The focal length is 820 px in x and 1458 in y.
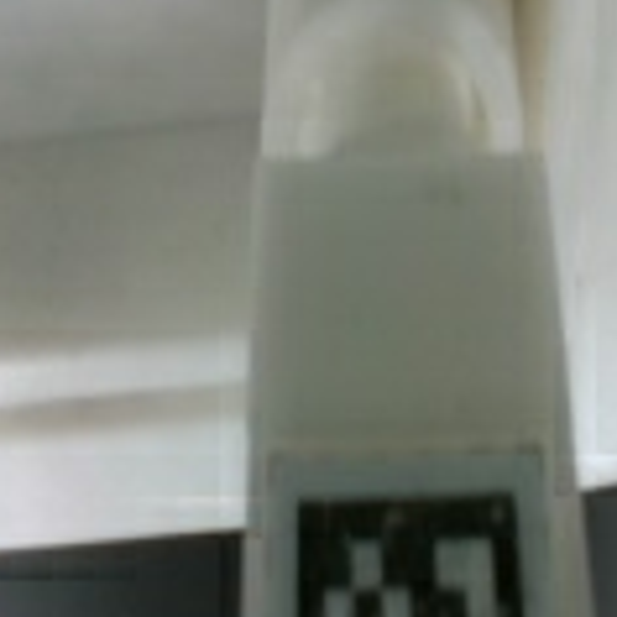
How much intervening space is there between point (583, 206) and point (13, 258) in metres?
0.085

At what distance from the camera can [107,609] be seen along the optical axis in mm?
227

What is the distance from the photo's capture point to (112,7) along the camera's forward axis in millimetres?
126

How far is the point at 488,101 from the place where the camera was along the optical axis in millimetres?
98

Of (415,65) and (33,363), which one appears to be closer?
(415,65)

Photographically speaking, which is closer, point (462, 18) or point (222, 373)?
point (462, 18)

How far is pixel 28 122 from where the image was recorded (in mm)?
136

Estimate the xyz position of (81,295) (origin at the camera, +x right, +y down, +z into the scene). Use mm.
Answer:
(-34, -1, 127)

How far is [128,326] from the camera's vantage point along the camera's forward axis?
124 millimetres

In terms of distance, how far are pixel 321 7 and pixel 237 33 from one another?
0.039 metres

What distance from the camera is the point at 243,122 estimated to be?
0.434 ft

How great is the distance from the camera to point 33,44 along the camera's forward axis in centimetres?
13.0

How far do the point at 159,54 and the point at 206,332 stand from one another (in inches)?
1.03

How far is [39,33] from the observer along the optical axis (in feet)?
0.422

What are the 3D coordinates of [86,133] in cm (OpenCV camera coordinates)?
(-3.6, -1.6, 13.6)

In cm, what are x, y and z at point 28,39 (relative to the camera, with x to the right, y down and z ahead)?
(-4.2, -2.3, 12.9)

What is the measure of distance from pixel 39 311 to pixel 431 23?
69 millimetres

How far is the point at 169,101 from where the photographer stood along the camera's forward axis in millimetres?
132
